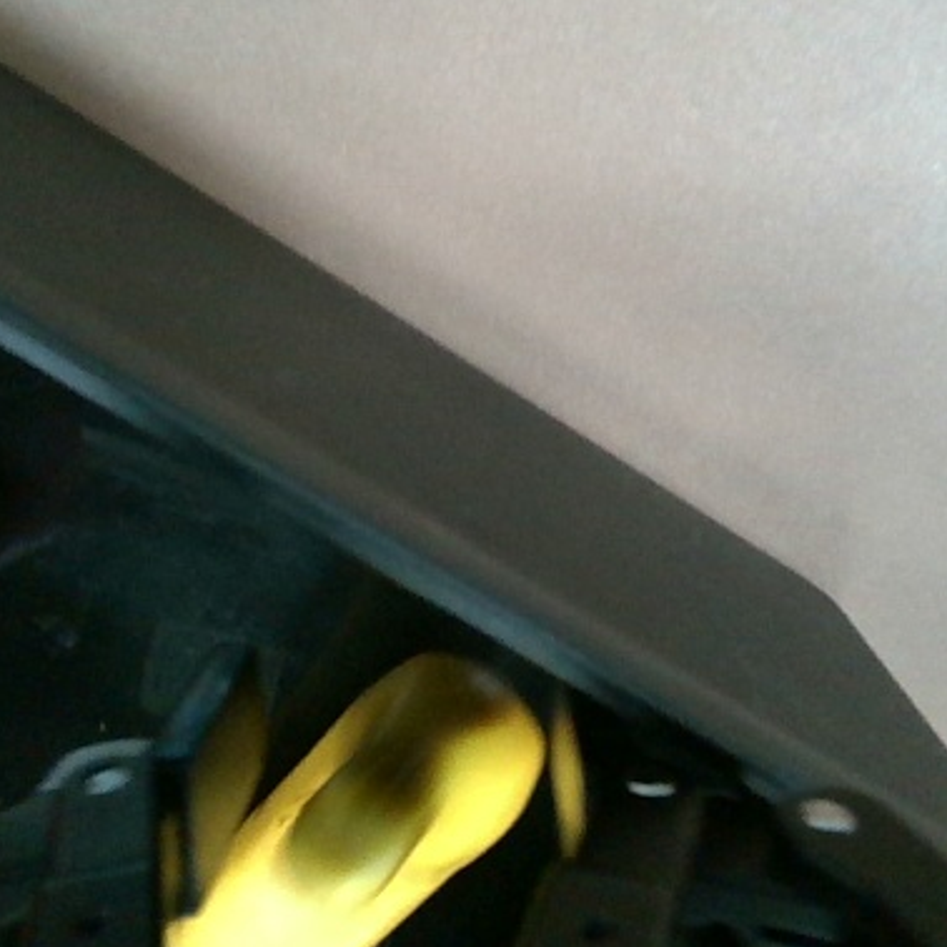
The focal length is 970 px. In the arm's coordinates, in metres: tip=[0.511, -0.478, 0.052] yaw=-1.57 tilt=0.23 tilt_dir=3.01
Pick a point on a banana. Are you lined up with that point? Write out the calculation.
Banana: at (419, 780)
Going straight down, the gripper lands at: (409, 686)
Gap right in the image: about 0.003 m
Gap up in the image: about -0.010 m
Image right, in the arm's axes = (cos(yaw), sin(yaw)) = (cos(-1.57), sin(-1.57)) = (0.001, -1.000)
Image up, in the arm's axes = (-sin(yaw), cos(yaw)) = (1.000, 0.001)
Move = gap right * image right + gap up * image up = 0.003 * (0.001, -1.000) + (-0.010) * (1.000, 0.001) = (-0.010, -0.003) m
Goal = tip + move = (0.511, -0.478) + (-0.010, -0.003) = (0.501, -0.481) m
Length of the move = sqrt((-0.010)^2 + (-0.003)^2) = 0.010 m
Lined up (within 0.02 m)? 0.010 < 0.02, so yes
